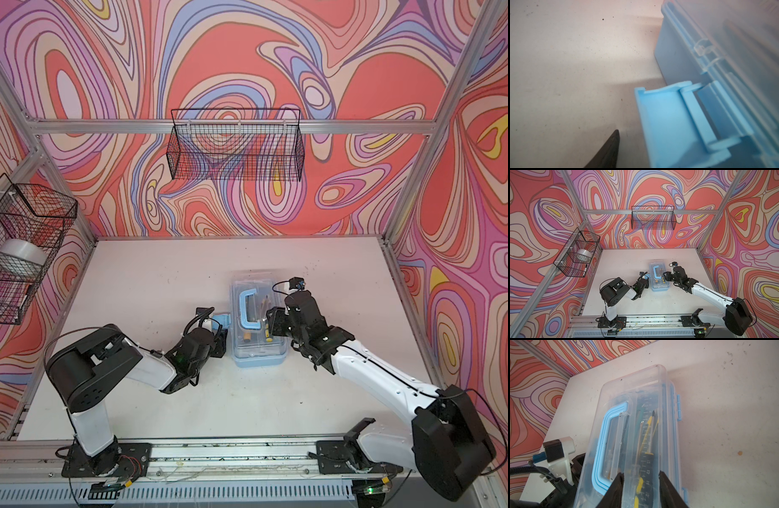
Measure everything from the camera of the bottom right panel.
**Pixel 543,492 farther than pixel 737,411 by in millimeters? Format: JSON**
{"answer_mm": 188}

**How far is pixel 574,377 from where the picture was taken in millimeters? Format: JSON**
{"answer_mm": 622}

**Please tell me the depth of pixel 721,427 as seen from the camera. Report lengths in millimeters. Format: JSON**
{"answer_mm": 193}

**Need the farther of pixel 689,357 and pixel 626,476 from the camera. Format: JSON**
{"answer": "pixel 689,357"}

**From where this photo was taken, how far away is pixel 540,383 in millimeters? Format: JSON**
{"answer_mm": 561}

